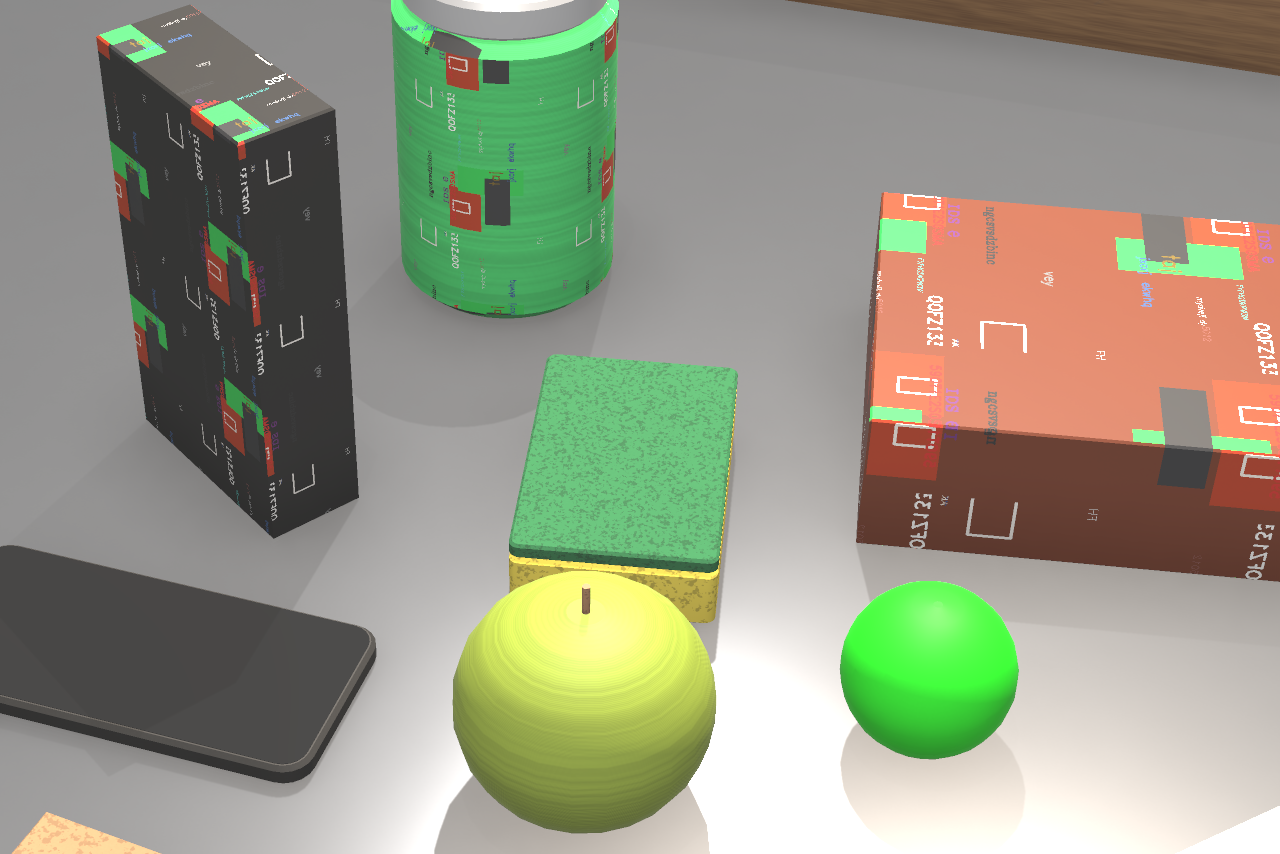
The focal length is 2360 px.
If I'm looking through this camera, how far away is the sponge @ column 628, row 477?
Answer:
825 millimeters.
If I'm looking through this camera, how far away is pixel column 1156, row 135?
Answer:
1073 millimeters.
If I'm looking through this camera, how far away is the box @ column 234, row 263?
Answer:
773 millimeters.
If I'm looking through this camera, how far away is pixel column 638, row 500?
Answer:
815 millimeters.
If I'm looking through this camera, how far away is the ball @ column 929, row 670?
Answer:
728 millimeters.
